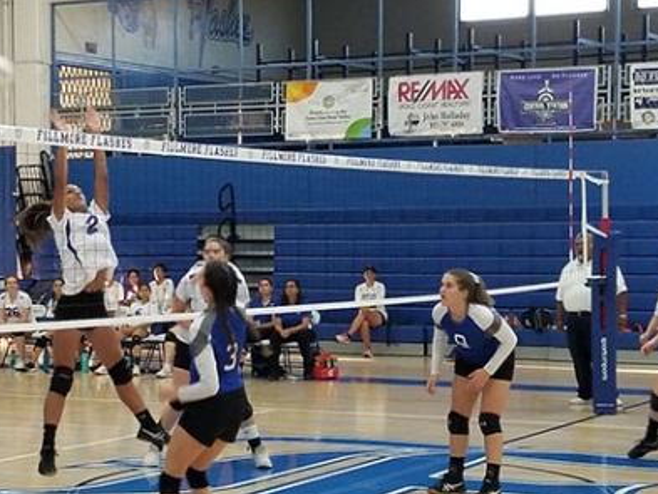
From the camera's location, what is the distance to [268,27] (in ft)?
93.2

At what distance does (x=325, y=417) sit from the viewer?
13831 mm

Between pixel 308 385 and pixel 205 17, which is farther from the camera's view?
pixel 205 17

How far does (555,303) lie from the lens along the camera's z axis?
1953 centimetres

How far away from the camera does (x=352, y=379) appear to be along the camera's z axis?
17.7 m

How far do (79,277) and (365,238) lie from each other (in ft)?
37.1

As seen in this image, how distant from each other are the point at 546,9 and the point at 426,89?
660 centimetres

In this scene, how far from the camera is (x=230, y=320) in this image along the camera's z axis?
7440mm

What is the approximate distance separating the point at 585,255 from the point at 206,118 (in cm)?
970

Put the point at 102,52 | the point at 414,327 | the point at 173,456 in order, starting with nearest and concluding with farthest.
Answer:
the point at 173,456 → the point at 414,327 → the point at 102,52

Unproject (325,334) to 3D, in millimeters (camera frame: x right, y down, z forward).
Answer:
(-48, 1219, 21417)

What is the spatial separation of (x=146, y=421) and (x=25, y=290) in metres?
10.2

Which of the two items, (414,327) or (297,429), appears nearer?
(297,429)

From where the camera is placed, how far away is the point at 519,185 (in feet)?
68.0

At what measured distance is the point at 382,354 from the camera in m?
20.9

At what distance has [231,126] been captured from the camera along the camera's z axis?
73.3 ft

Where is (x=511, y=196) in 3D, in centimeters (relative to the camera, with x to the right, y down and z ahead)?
(245, -67, 2077)

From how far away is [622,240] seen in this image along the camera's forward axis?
19.9 meters

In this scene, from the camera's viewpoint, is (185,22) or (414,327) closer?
(414,327)

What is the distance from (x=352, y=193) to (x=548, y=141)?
2.84 metres

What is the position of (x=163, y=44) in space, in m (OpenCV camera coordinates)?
(-2.84, -3.46, 26.28)

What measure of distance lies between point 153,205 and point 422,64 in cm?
696

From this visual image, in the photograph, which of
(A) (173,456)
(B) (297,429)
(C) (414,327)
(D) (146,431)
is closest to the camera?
(A) (173,456)
